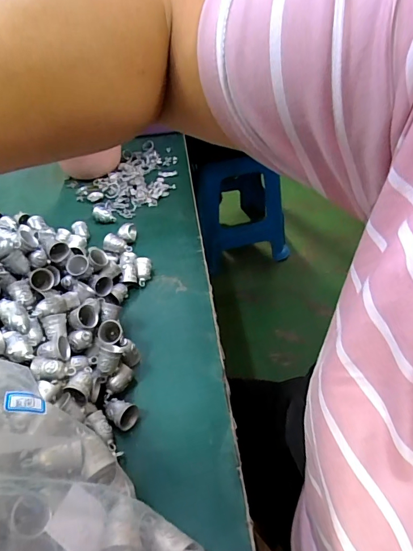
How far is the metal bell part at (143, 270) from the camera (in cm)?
50.7
